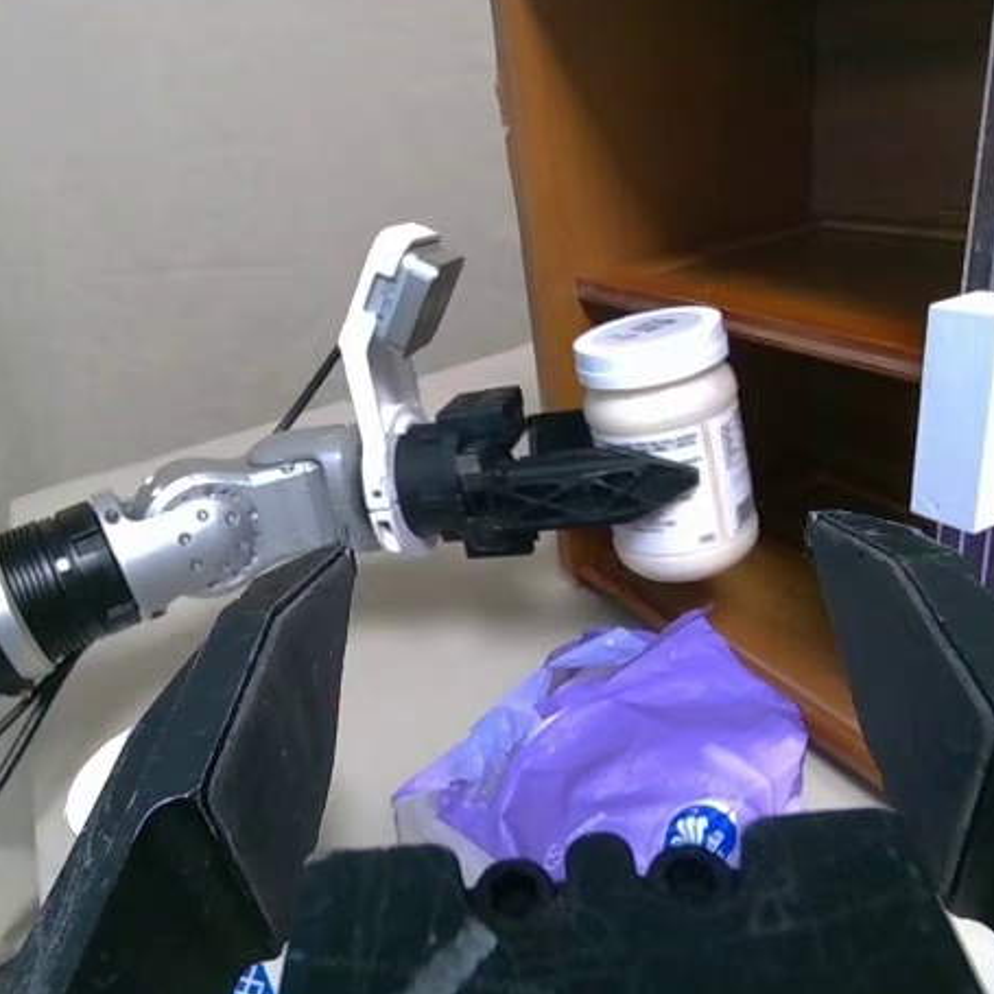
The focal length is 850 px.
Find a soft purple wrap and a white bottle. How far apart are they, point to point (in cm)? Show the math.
Soft purple wrap: at (643, 735), depth ≈ 26.2 cm
White bottle: at (656, 379), depth ≈ 30.5 cm
Gap across the image ≈ 11.6 cm
Depth gap = 30.5 - 26.2 = 4.3 cm
Straight-line distance = √(gap across the image² + depth gap²) = √(11.6² + 4.3²) = 12.4 cm
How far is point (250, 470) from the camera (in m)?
0.338
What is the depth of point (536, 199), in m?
0.382
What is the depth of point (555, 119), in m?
0.377
